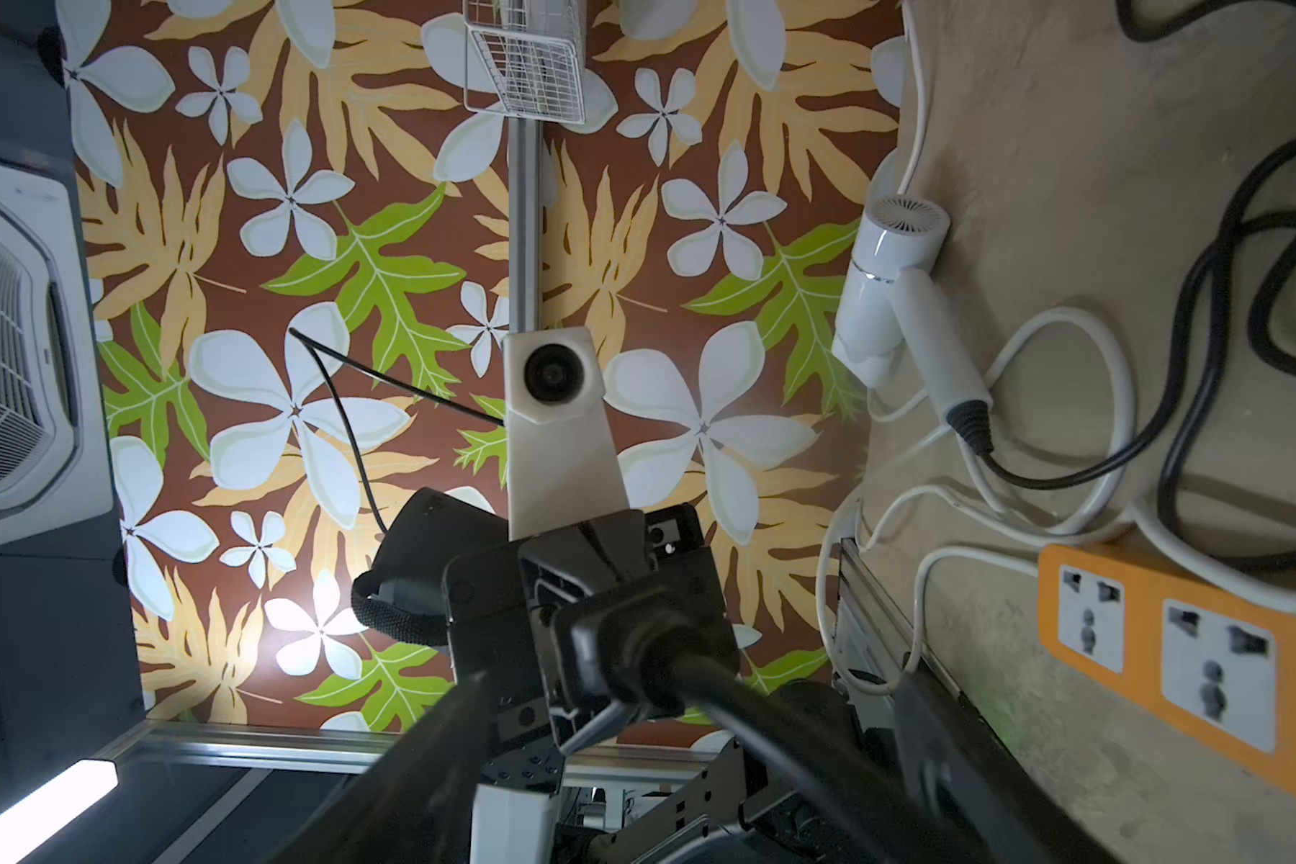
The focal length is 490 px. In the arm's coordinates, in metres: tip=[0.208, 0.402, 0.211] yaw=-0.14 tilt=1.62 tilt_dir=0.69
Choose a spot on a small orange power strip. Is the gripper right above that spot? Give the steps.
Small orange power strip: pixel (1232, 643)
Where the gripper would land: right of the image
Error right in the image: about 0.019 m (as if seen from straight overhead; perspective puts the point's pixel left of the landing spot)
Error up in the image: about 0.060 m
Image right, in the arm's axes = (cos(yaw), sin(yaw)) = (cos(-0.14), sin(-0.14)) = (0.990, -0.140)
Image up, in the arm's axes = (-sin(yaw), cos(yaw)) = (0.140, 0.990)
Move = error right * image right + error up * image up = 0.019 * (0.990, -0.140) + 0.060 * (0.140, 0.990) = (0.027, 0.057) m
Goal = tip + move = (0.208, 0.402) + (0.027, 0.057) = (0.235, 0.459) m
Distance to move = sqrt(0.027^2 + 0.057^2) = 0.063 m
Lined up (within 0.02 m)? 0.063 >= 0.02, so no
